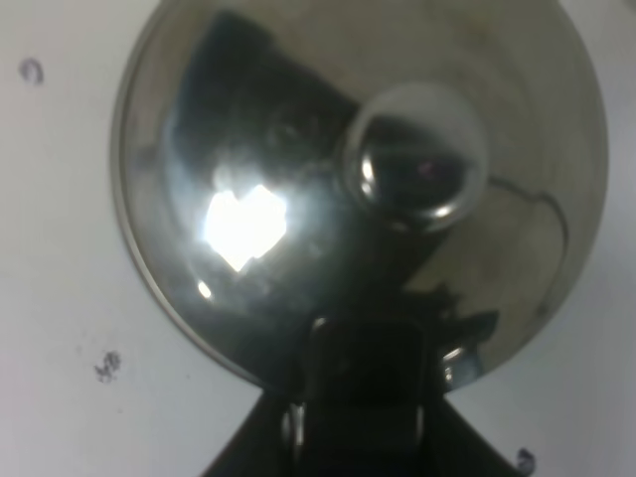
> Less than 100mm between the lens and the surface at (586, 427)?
No.
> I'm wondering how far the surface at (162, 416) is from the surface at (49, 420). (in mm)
37mm.
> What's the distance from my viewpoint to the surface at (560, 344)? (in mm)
255mm.
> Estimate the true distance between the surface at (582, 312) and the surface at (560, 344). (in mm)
18mm.
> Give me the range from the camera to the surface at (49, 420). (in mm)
206mm.
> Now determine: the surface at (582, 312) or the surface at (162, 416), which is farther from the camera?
The surface at (582, 312).
